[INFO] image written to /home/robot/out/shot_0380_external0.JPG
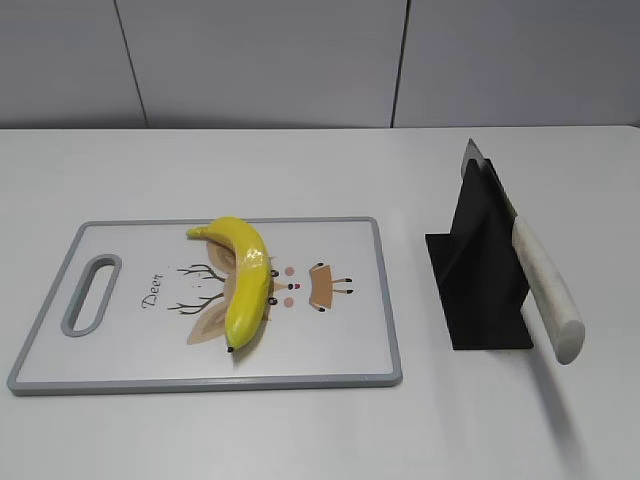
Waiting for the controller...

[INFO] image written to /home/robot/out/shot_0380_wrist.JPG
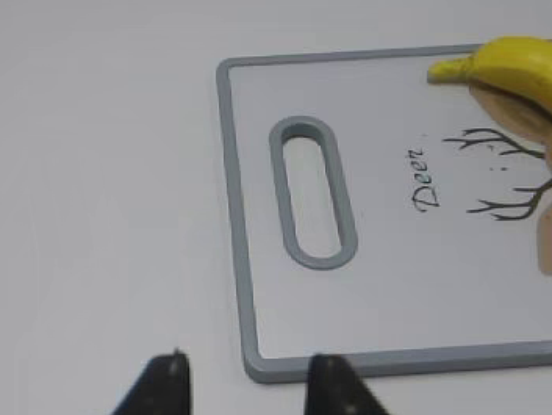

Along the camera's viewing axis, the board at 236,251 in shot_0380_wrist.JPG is 16.3 in out.
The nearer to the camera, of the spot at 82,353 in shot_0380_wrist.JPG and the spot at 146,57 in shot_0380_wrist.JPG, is the spot at 82,353 in shot_0380_wrist.JPG.
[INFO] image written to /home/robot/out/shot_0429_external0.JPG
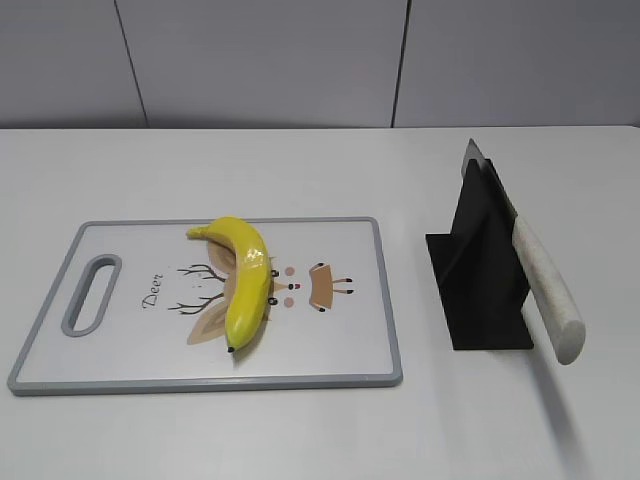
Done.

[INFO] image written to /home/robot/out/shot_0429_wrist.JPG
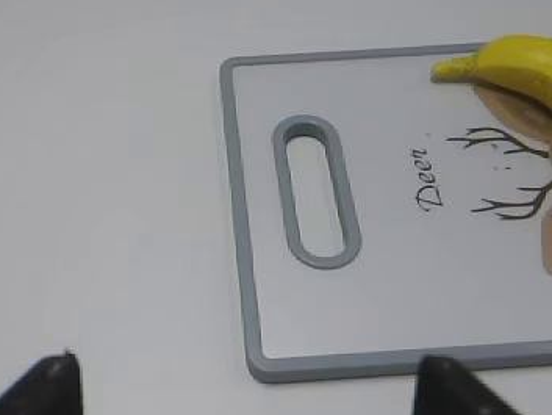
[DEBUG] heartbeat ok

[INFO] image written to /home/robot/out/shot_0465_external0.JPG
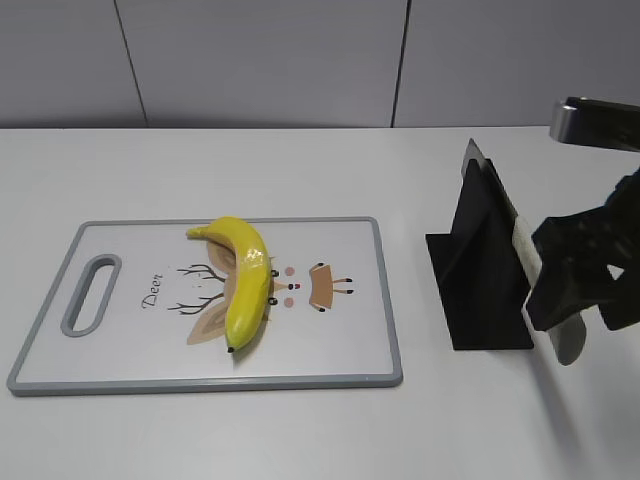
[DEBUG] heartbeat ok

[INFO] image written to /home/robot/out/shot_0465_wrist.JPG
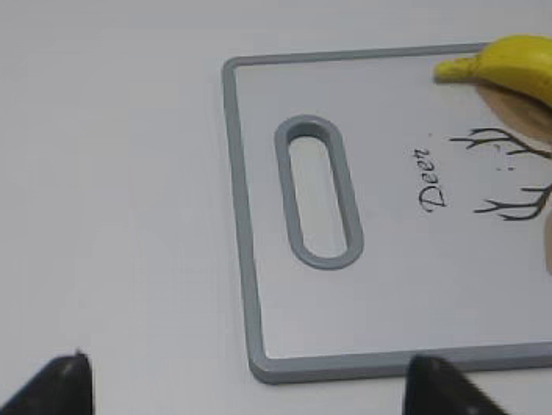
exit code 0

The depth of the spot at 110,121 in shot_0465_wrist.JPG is 18.8 in.
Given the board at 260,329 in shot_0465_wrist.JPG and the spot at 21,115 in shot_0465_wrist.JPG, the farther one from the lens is the spot at 21,115 in shot_0465_wrist.JPG.
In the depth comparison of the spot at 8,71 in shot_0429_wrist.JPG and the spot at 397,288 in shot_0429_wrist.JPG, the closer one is the spot at 397,288 in shot_0429_wrist.JPG.
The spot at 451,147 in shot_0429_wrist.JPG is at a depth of 18.3 in.
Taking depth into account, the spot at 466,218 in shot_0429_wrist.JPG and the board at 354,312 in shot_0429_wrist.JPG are 3.5 in apart.
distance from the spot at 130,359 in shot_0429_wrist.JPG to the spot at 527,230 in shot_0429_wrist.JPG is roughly 8.8 in
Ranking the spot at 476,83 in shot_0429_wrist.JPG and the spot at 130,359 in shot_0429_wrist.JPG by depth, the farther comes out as the spot at 476,83 in shot_0429_wrist.JPG.
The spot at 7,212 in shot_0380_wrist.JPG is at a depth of 17.0 in.
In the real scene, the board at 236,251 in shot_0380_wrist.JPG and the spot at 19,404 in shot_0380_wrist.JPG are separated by 5.3 in, point to point.
